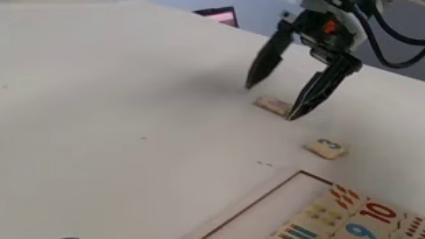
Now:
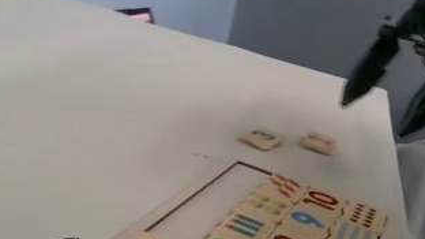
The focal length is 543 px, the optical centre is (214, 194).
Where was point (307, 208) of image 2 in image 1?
[362, 220]
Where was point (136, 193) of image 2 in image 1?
[199, 201]
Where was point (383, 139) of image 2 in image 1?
out of view
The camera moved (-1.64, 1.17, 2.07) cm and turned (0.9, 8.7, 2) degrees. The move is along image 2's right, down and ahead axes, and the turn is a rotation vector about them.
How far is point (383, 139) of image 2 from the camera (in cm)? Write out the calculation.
Match in image 1: out of view, so can't triangulate
Estimated depth ≈ 55.1 cm
